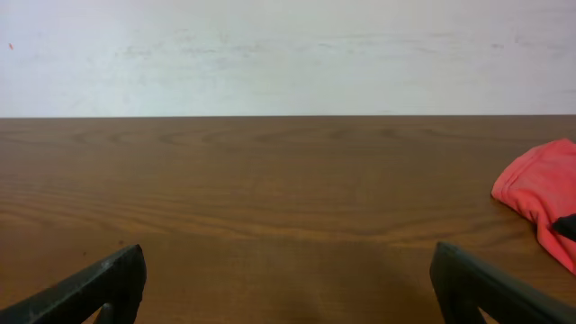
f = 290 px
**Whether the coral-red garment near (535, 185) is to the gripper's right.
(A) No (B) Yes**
B

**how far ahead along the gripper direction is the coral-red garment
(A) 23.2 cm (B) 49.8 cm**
A

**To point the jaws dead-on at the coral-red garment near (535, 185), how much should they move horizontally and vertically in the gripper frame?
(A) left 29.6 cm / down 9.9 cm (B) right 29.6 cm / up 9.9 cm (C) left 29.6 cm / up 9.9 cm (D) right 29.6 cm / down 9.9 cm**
D

